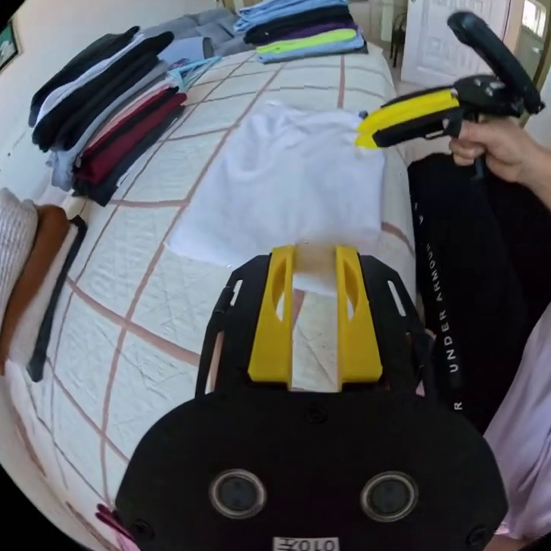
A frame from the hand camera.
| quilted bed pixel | [129, 303] |
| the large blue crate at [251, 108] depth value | not in this picture |
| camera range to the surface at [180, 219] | 11.0 inches |
